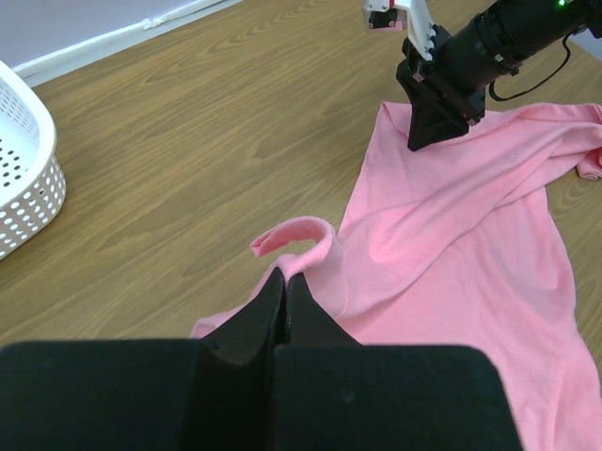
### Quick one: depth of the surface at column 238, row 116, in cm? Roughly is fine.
45

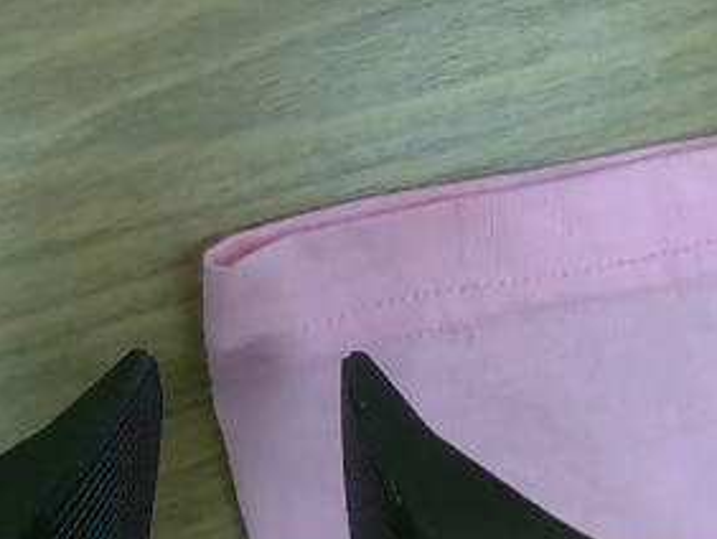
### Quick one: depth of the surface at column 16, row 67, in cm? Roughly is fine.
16

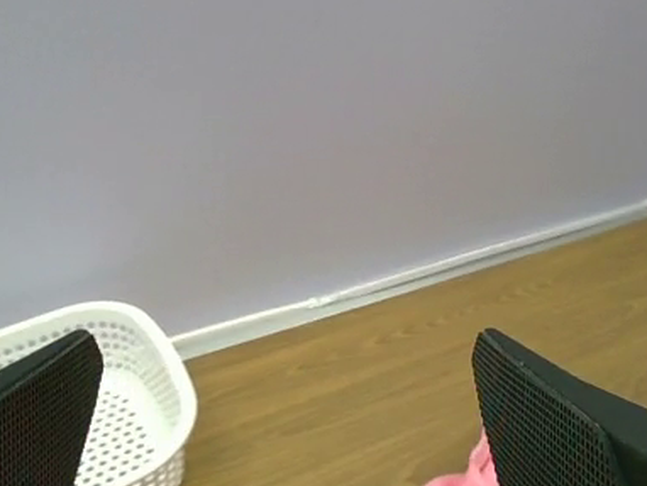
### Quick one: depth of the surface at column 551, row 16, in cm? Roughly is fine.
73

